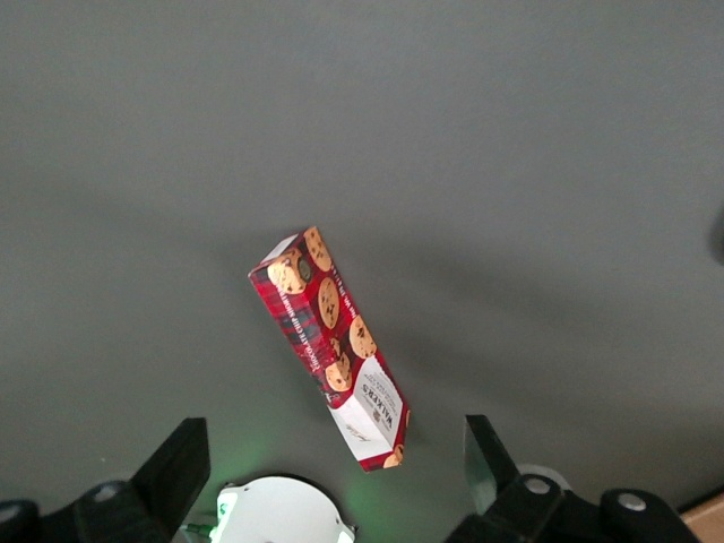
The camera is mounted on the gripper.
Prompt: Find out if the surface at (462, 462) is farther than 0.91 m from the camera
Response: No

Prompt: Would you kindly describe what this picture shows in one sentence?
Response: A red and white box with cookies pictured on it lies on a plain grey surface, with black gripper fingers and a white rounded object at the bottom of the view.

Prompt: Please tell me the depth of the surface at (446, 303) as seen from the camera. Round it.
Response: 0.45 m

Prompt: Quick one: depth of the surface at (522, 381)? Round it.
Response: 0.47 m

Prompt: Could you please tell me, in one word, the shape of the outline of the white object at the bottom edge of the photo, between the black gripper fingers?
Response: Rounded

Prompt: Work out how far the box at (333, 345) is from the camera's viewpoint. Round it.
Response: 0.40 m

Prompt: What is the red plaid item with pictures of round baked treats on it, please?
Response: A box of cookies

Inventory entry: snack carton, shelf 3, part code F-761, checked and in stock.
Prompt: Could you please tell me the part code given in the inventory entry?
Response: F-761

